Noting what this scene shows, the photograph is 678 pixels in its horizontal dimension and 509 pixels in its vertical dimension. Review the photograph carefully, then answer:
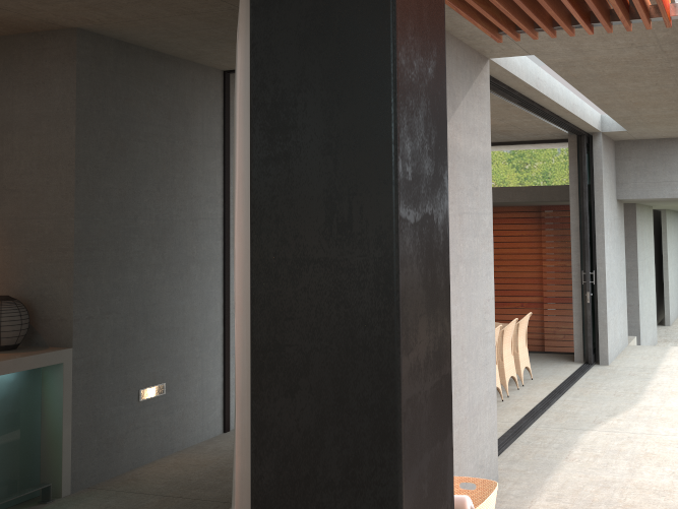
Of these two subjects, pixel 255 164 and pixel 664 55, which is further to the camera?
pixel 664 55

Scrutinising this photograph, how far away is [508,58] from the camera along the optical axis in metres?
7.48

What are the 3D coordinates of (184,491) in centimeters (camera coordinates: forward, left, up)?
(589, 96, -147)

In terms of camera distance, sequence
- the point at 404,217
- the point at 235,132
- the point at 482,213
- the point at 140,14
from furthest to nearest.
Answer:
the point at 482,213, the point at 140,14, the point at 235,132, the point at 404,217

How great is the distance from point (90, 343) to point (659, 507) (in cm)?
398

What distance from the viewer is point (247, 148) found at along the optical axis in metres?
4.45

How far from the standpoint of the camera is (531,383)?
36.4 ft

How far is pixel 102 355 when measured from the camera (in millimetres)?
6137

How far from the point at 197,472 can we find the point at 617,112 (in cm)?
654

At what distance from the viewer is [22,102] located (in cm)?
602

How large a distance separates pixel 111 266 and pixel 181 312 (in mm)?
896

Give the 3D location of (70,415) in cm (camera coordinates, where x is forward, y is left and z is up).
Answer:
(588, 167, -99)

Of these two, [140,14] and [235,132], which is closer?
[235,132]

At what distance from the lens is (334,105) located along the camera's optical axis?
67 cm

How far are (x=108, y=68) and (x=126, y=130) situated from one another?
0.45 meters

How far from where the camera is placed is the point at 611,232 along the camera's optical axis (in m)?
13.1

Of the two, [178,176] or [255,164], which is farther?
[178,176]

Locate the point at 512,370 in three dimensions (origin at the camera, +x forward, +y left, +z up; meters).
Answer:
(10.54, -2.03, -1.34)

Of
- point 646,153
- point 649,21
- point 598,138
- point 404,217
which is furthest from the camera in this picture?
point 646,153

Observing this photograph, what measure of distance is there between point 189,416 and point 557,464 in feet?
9.76

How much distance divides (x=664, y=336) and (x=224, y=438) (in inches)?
612

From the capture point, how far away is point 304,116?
26.8 inches

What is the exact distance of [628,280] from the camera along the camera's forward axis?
16.3m
